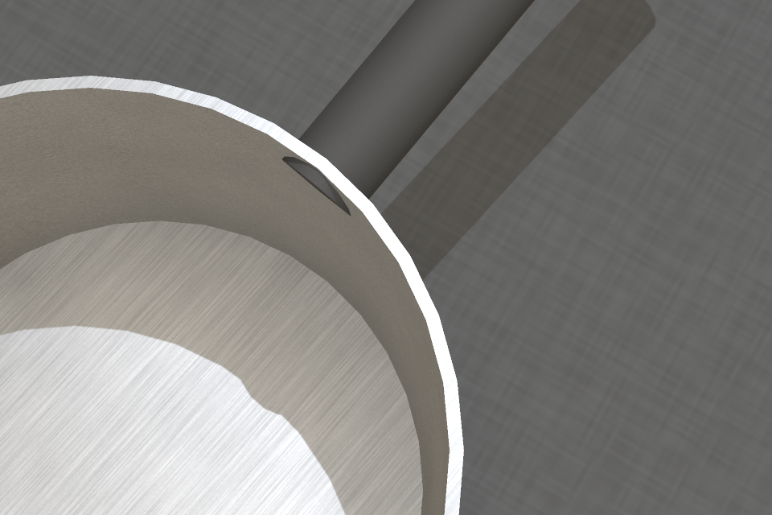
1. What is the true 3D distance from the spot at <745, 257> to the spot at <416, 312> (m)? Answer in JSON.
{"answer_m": 0.140}
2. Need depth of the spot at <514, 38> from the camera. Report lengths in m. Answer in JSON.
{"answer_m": 0.383}
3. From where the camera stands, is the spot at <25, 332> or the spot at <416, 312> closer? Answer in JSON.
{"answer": "spot at <416, 312>"}
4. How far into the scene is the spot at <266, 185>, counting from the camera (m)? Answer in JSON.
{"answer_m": 0.306}
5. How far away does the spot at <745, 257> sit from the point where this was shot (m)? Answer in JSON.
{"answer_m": 0.363}
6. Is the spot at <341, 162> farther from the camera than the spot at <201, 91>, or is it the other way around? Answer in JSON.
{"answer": "spot at <201, 91>"}
